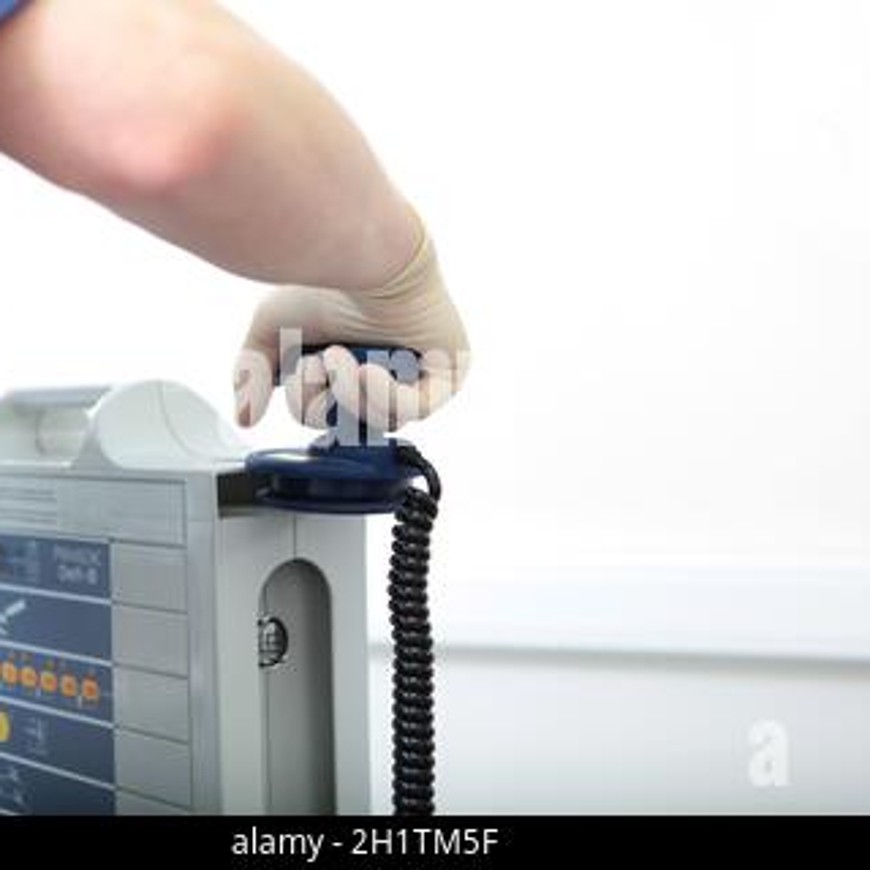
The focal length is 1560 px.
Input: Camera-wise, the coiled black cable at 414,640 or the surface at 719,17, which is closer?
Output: the coiled black cable at 414,640
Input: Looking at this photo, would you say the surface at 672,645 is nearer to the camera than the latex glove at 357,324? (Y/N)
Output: N
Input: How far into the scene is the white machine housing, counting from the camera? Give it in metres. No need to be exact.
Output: ~0.81 m
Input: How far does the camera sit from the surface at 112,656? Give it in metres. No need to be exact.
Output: ~0.82 m
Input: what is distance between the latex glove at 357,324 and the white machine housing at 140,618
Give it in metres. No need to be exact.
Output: ~0.19 m
